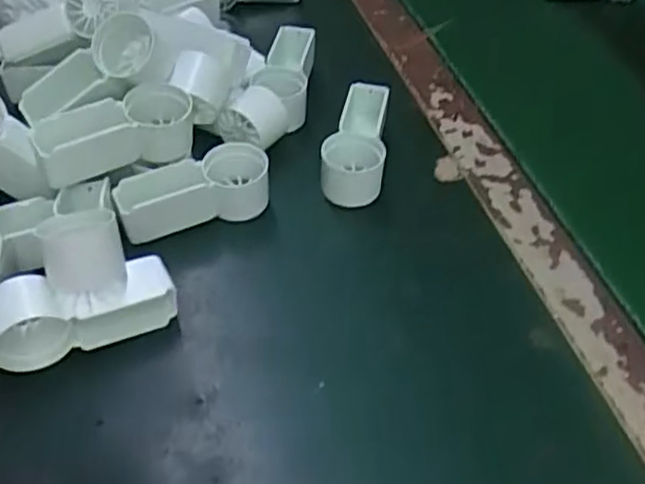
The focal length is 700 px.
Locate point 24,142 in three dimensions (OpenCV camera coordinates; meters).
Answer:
(-0.171, -0.057, 0.402)

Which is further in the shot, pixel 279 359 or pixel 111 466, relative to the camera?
pixel 279 359

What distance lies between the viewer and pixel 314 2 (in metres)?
0.617

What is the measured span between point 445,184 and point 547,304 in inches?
4.48

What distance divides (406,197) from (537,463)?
197 mm

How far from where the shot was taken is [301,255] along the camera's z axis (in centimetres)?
43.4

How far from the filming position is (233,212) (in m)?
0.440

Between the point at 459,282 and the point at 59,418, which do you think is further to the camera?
the point at 459,282

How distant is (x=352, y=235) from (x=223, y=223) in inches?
3.22

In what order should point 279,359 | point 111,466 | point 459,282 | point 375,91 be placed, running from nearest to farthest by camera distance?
point 111,466 → point 279,359 → point 459,282 → point 375,91

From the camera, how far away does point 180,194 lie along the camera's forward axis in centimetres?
41.7

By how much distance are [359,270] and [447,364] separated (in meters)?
0.079

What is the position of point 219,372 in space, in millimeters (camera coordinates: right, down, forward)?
(-55, 69, 371)

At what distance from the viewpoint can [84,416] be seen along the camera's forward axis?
349mm

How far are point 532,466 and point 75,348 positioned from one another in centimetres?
24.0

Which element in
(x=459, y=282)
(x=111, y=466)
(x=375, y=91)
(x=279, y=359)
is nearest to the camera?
(x=111, y=466)

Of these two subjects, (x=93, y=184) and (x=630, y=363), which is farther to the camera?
(x=93, y=184)

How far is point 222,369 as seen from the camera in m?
0.372

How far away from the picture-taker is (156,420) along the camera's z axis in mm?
350

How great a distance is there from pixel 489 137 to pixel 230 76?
0.637 feet

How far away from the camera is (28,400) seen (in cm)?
35.1

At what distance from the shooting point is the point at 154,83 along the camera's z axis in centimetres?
42.8

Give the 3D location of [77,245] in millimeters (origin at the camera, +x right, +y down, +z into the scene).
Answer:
(-128, 2, 365)
